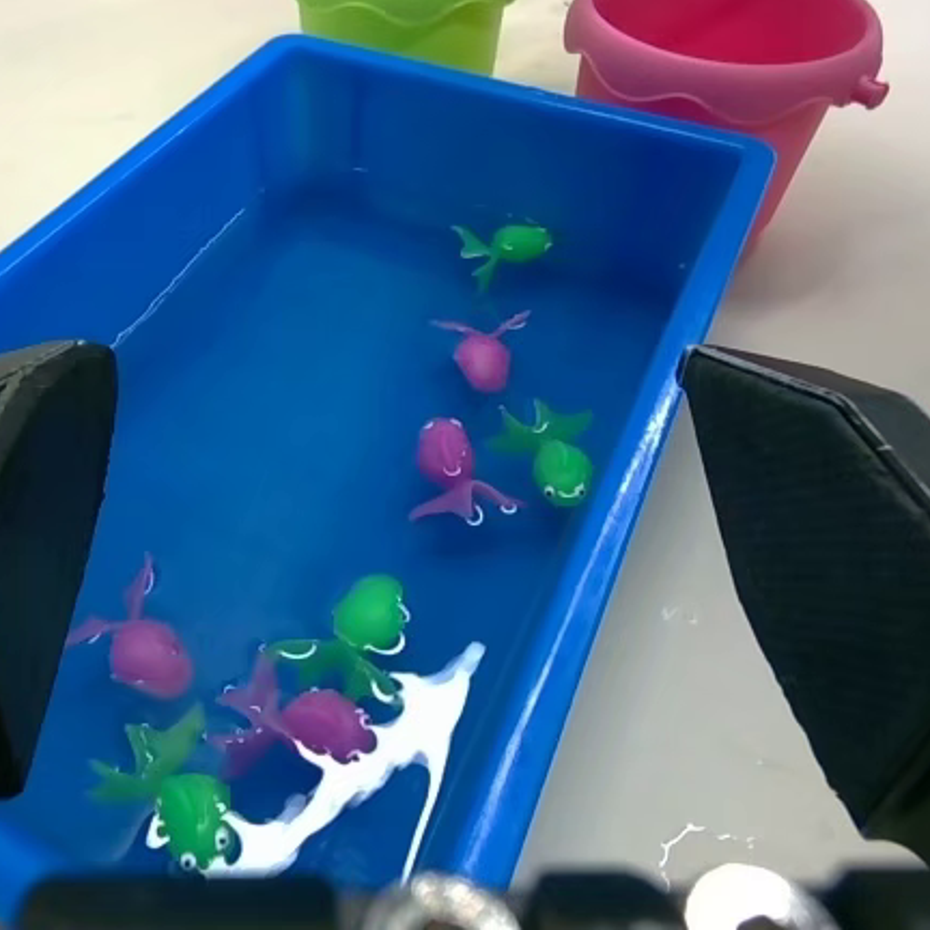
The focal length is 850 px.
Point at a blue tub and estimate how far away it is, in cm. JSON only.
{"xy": [261, 257], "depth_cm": 35.1}
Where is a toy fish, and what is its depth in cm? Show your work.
Position in the image: (483, 358)
Opposite edges: (481, 333), (488, 393)
Apparent size = sqrt((488 - 481)^2 + (393 - 333)^2) = 60 px
Actual size: about 2.0 cm
Depth = focal length * actual size / apparent size = 850 * 2.0 / 60 = 28.3 cm
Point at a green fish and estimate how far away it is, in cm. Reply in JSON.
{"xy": [519, 242], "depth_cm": 32.7}
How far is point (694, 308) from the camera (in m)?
0.23
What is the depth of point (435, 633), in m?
0.23
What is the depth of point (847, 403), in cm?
7.2
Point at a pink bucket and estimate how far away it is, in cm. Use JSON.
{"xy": [741, 41], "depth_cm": 38.2}
